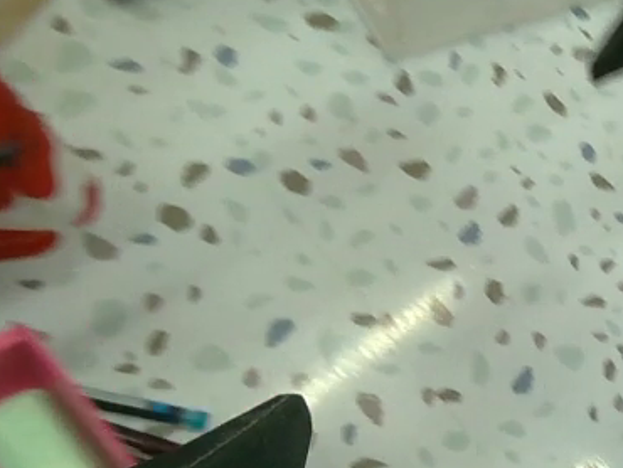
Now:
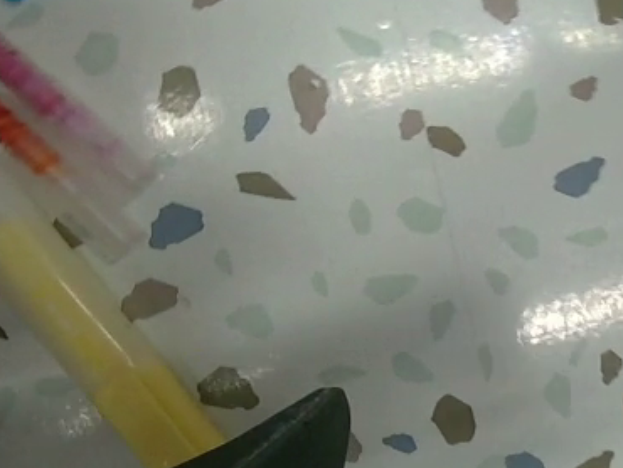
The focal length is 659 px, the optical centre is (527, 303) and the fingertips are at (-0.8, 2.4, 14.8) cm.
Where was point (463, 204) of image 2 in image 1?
[474, 424]
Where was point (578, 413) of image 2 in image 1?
out of view
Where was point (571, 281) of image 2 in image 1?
[548, 439]
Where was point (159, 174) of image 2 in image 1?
out of view
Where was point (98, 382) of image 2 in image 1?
out of view
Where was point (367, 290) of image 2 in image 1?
out of view
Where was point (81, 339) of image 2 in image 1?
out of view
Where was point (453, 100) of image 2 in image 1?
[442, 373]
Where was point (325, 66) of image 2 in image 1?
[374, 388]
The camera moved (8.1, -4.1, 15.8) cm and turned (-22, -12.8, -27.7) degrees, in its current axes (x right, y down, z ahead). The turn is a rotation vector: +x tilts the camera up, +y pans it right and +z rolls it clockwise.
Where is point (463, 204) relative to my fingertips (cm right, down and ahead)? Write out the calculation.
In image 1: (474, 424)
Lens distortion: small
Without the rotation = (474, 424) rotated by (22, 12.8, 27.7) degrees = (629, 173)
Disparity in x = 629 - 463 = 166 px
Pixels from centre = 629 - 527 = 102 px
Depth = (focal length * move right - pixels from centre * move ahead) / disparity = (659 * 8.1 - 102 * 15.8) / 166 = (5337.9 - 1611.6) / 166 = 3726.3 / 166 = 22.4 cm
Right of the camera = (x - centre x) * depth / focal length = (463 - 527) * 22.4 / 659 = -2.2 cm
Down from the camera = (y - centre y) * depth / focal length = (204 - 303) * 22.4 / 659 = -3.4 cm
Offset = (right, down, depth) - fingertips = (-2.2, -3.4, 22.4) - (-0.8, 2.4, 14.8) = (-1.4, -5.8, 7.6) cm
If I closed now, would that point be between the fingertips? no
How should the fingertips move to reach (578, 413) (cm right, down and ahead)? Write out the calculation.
In image 1: out of view, so can't triangulate
Depth by eye ≈ 24.4 cm
Right of the camera = (x - centre x) * depth / focal length = (578 - 527) * 24.4 / 659 = 1.9 cm
Down from the camera = (y - centre y) * depth / focal length = (413 - 303) * 24.4 / 659 = 4.1 cm
Offset = (right, down, depth) - fingertips = (1.9, 4.1, 24.4) - (-0.8, 2.4, 14.8) = (2.7, 1.7, 9.6) cm
If I closed now, would that point be between the fingertips? no
